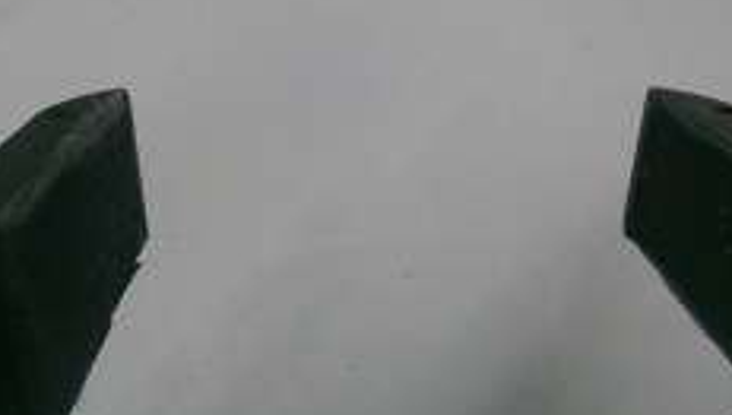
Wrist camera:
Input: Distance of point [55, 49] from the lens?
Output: 26.2 centimetres
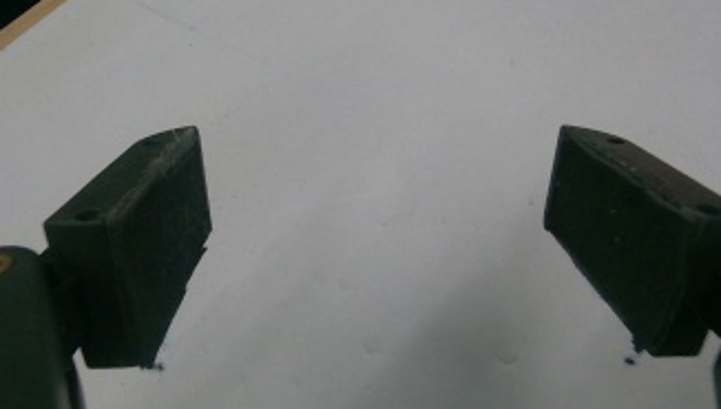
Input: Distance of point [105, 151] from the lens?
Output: 22.3 centimetres
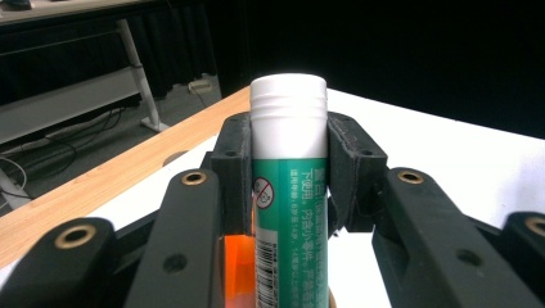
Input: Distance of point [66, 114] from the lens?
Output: 138.9 centimetres
